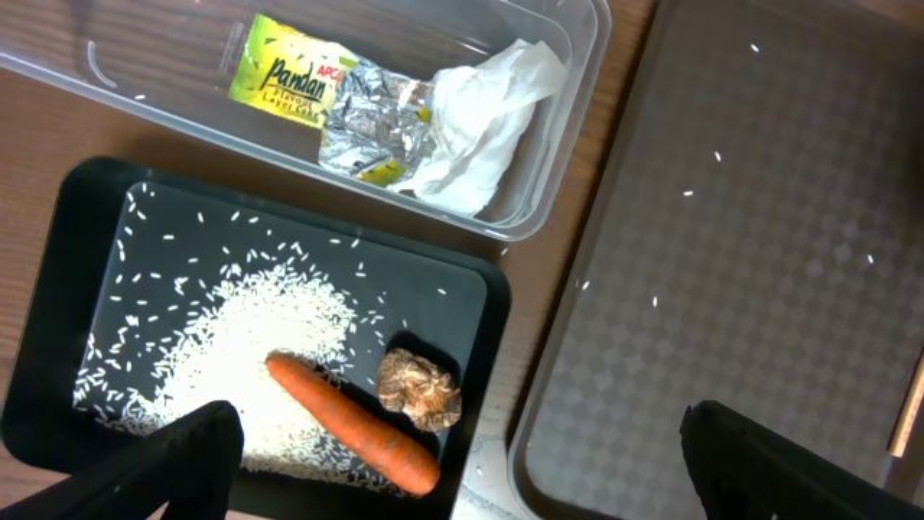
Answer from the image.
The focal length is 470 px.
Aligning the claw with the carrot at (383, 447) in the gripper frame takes 5.3 cm to the left and 16.8 cm down.
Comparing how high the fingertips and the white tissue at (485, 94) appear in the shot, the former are lower.
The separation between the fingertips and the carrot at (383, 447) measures 22.9 cm.
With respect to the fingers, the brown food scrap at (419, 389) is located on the left.
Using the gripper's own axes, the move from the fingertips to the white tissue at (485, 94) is 1.2 cm to the right, 3.8 cm up and 22.7 cm forward.
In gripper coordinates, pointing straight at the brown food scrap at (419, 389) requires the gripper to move down.
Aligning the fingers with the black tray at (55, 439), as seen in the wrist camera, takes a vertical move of 15.8 cm down.
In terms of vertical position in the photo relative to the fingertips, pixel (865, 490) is further down.
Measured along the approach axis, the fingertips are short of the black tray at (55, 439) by 14.2 cm.
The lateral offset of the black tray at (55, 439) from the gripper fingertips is 25.8 cm to the left.
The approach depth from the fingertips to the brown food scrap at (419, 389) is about 16.6 cm.
